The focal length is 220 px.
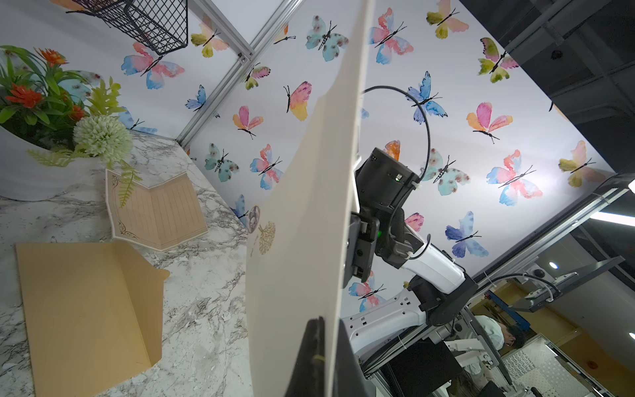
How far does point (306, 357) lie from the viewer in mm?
71

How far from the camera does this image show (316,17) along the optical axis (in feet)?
2.43

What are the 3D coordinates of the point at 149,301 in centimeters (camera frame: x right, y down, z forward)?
(-29.0, 15.7, 37.6)

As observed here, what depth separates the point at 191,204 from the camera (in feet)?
1.80

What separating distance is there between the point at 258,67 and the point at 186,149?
1.328 ft

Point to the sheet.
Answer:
(301,205)

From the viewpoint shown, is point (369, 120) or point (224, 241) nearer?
point (224, 241)

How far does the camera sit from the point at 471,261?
720mm

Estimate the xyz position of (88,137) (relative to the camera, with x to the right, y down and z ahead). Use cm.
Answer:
(-33.2, -8.7, 31.7)

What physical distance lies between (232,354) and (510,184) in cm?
85.6

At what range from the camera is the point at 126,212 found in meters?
0.47

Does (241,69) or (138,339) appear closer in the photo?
(138,339)

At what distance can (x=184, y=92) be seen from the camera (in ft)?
2.37

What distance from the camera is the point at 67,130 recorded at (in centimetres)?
32.3

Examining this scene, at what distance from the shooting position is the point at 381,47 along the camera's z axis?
712 millimetres

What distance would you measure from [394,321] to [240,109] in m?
0.80

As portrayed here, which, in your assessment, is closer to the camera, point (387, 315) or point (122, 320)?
point (122, 320)

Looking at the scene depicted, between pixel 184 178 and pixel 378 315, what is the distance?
1.874 ft
